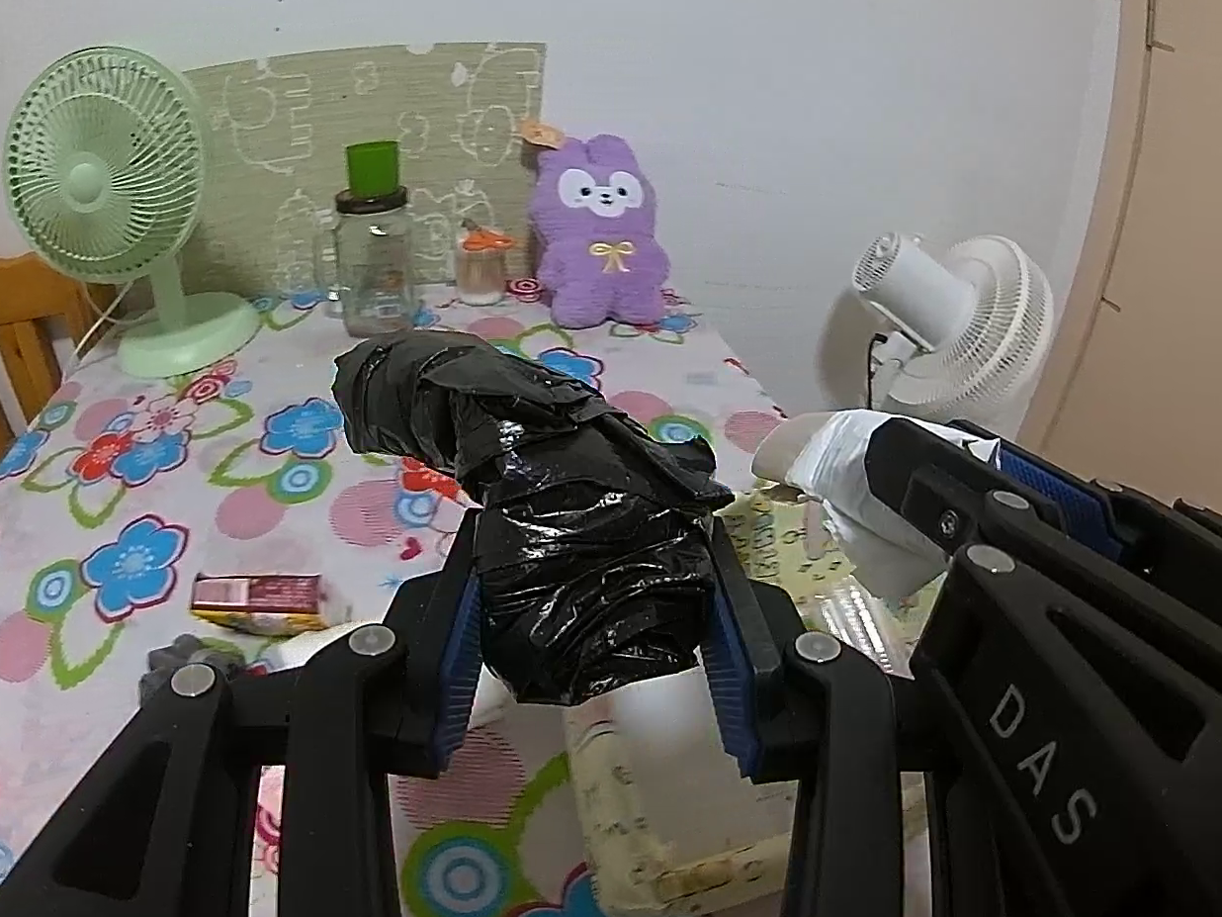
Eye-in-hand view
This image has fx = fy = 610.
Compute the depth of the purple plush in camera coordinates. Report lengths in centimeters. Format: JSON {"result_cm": 60.1}
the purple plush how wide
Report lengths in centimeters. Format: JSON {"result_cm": 11.8}
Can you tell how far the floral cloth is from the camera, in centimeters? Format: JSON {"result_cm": 35.8}
